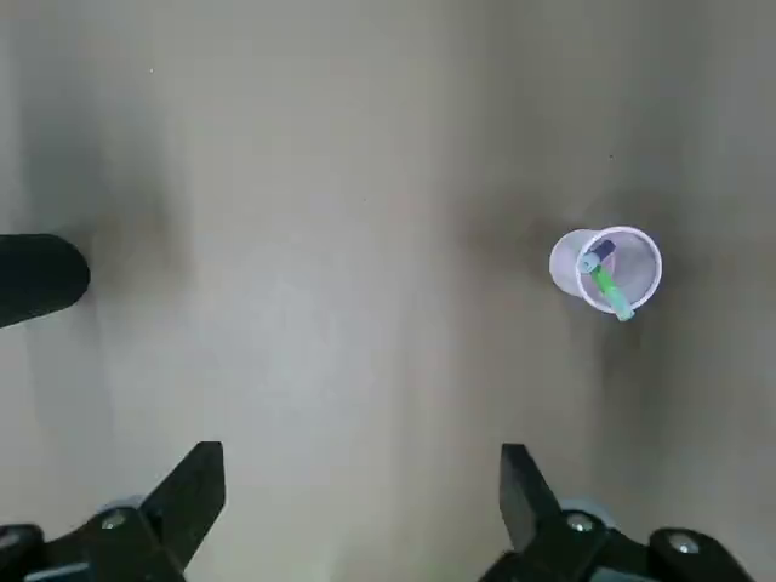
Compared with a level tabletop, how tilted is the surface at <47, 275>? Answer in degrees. 84 deg.
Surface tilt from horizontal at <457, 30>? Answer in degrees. 0 deg.
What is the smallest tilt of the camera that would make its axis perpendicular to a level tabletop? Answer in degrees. 8 deg.
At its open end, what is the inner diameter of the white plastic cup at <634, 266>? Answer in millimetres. 80 millimetres.
